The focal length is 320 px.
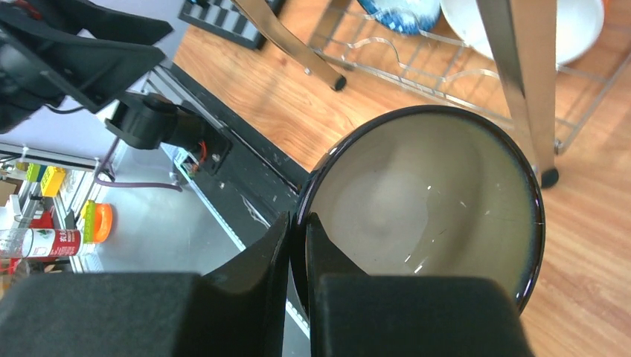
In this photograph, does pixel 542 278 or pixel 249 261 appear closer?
pixel 249 261

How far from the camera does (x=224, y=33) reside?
0.588 m

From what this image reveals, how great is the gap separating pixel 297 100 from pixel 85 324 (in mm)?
467

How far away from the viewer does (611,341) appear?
0.797ft

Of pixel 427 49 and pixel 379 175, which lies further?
pixel 427 49

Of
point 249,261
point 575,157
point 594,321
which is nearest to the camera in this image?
point 249,261

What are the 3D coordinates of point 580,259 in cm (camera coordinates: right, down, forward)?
(22.0, 6.8, 26.1)

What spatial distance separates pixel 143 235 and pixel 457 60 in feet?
2.148

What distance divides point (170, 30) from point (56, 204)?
3.149 ft

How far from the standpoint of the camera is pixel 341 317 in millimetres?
31

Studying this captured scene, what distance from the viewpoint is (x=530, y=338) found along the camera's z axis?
0.271m

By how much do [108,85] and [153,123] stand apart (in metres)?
0.200

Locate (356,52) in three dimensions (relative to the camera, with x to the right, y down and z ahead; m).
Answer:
(0.058, -0.167, 0.431)

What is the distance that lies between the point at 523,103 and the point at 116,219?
83.7 centimetres

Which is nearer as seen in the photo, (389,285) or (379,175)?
(389,285)

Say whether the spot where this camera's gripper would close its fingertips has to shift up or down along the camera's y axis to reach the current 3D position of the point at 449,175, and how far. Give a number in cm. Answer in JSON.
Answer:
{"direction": "up", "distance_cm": 2.0}

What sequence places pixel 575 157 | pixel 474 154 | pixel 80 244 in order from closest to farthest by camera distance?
pixel 474 154
pixel 575 157
pixel 80 244

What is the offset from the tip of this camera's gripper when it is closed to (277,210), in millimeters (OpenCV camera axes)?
(-44, 30, 312)

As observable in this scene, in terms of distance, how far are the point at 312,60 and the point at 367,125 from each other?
26.6 cm

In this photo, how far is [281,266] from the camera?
0.084 metres

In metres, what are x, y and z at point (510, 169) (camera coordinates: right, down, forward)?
(0.096, -0.003, 0.153)

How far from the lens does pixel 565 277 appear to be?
0.264 meters

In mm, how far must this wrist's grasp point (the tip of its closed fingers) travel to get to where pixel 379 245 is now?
49

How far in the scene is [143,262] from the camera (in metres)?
0.649

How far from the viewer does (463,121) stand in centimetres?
14.3

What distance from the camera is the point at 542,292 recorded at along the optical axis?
271mm

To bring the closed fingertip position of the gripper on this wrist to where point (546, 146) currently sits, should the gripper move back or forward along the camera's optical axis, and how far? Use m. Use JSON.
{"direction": "forward", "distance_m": 0.057}
